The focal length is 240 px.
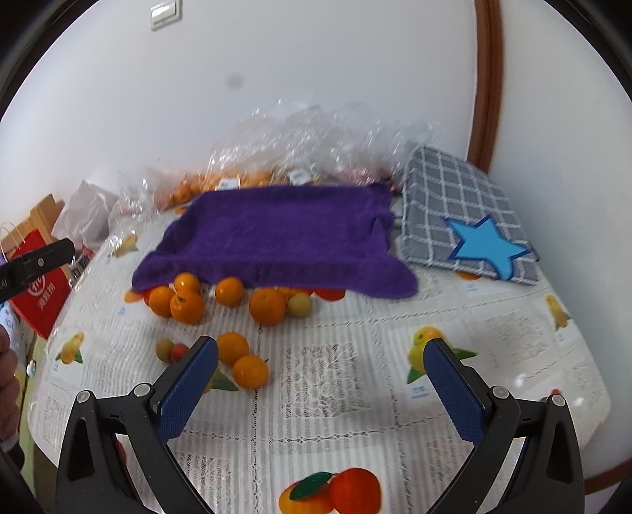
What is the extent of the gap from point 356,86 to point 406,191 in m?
0.30

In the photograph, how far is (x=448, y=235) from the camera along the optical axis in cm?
33.7

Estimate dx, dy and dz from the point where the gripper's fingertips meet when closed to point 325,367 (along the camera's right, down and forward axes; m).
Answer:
(0.004, 0.058, 0.092)

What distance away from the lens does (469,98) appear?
1.453 feet

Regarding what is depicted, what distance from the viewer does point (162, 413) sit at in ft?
0.18

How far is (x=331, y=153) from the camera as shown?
0.47m

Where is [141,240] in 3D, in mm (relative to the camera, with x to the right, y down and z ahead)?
(-360, -57, 389)

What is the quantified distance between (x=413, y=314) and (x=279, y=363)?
157mm

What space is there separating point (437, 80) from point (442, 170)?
279 millimetres

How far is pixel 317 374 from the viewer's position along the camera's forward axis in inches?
8.53

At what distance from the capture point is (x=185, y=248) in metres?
0.36

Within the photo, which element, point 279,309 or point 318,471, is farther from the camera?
point 279,309

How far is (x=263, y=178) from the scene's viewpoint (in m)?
0.48

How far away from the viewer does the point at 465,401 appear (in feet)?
0.21

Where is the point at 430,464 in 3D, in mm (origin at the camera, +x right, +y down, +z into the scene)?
(94, 167, 142)

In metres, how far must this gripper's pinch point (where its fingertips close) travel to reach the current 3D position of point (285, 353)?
0.12

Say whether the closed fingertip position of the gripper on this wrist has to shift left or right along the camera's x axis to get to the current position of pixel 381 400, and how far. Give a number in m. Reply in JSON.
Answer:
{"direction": "right", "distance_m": 0.054}

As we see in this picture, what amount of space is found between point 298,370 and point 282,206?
1.001 ft

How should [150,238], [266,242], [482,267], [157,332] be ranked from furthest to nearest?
[150,238] > [266,242] > [482,267] > [157,332]

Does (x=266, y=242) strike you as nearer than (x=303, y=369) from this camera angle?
No

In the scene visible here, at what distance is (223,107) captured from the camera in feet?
1.49

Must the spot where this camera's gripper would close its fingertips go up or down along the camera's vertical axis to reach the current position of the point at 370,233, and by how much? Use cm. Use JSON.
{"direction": "up", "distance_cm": 8.9}

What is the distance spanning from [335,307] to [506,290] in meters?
0.25

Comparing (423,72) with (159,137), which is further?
(159,137)

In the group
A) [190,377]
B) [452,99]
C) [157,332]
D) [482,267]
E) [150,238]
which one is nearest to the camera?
[190,377]

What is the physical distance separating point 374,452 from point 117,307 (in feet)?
1.25

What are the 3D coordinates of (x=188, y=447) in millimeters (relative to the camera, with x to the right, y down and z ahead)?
(-121, 163, 153)
